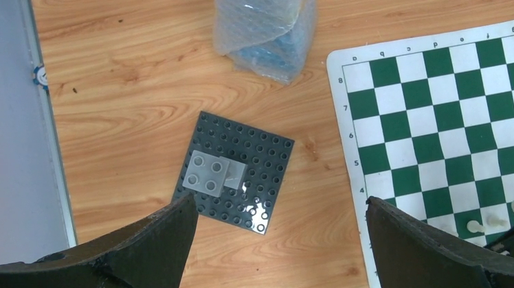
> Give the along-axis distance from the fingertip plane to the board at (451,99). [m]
0.242 meters.
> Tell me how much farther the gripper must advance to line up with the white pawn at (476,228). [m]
0.104 meters.
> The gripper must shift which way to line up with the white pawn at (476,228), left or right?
Right.
